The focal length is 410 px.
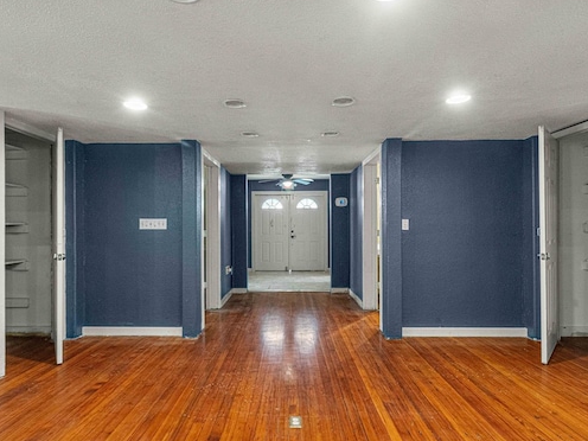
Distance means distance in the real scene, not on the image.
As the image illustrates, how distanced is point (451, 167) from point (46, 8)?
171 inches

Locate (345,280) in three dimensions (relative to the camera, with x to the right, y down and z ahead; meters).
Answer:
(1.01, 1.17, 7.96)

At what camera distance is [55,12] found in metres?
1.88

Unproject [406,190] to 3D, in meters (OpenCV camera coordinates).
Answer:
(1.35, -0.36, 4.95)

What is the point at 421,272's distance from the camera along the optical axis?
193 inches

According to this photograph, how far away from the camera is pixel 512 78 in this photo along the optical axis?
9.19 feet

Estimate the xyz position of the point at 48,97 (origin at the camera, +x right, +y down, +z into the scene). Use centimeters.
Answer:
(-189, -94, 312)

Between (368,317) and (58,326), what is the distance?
3906 millimetres

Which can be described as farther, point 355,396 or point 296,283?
point 296,283

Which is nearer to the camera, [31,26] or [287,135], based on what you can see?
[31,26]

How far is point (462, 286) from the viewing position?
4.89 meters

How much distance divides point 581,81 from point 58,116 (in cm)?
419

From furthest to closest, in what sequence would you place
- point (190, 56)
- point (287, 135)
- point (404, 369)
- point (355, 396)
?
point (287, 135), point (404, 369), point (355, 396), point (190, 56)

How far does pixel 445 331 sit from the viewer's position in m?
4.85

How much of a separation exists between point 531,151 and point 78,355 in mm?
5428

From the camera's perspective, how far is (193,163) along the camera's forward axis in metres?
4.82

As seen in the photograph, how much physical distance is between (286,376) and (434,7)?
2871mm

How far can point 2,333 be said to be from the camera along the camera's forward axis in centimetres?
345

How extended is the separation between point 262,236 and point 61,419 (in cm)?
888

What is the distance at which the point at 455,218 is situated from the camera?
16.2ft

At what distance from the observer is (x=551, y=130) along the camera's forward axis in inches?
171

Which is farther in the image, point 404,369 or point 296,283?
point 296,283

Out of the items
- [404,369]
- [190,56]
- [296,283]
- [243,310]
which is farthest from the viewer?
[296,283]
